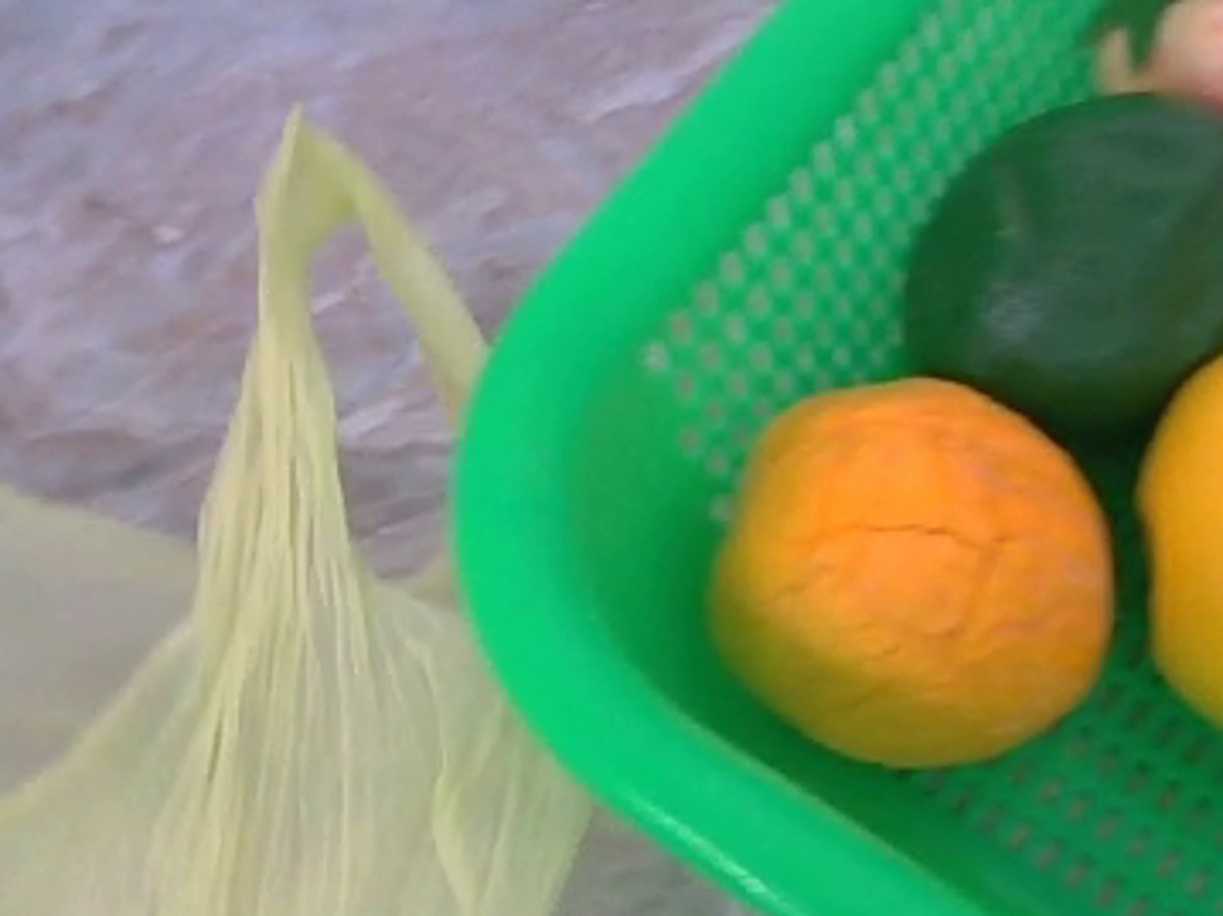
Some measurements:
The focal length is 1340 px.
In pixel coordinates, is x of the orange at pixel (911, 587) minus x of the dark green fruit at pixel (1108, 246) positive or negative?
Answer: negative
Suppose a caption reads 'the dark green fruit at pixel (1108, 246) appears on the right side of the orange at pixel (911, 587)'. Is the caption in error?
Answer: no
